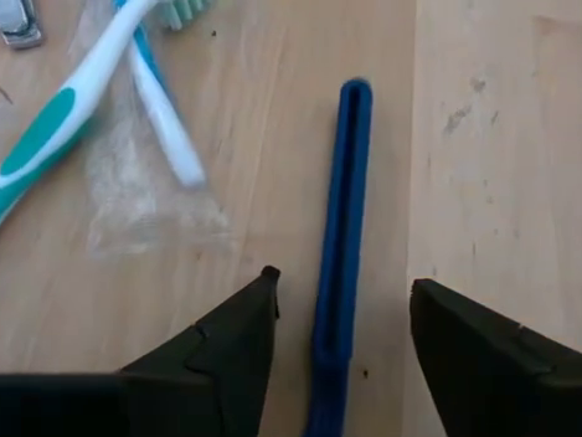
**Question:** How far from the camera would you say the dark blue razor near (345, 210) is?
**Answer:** 97 mm or so.

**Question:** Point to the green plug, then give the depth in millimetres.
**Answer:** I don't see any green plug in this image.

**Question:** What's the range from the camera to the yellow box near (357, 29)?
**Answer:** The camera can't see the yellow box from here.

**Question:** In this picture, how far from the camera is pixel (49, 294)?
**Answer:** It's 87 mm away.

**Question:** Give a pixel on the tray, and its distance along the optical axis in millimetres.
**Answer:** I can't tell, because I don't see any tray.

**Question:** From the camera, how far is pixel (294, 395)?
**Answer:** 86 mm or so.

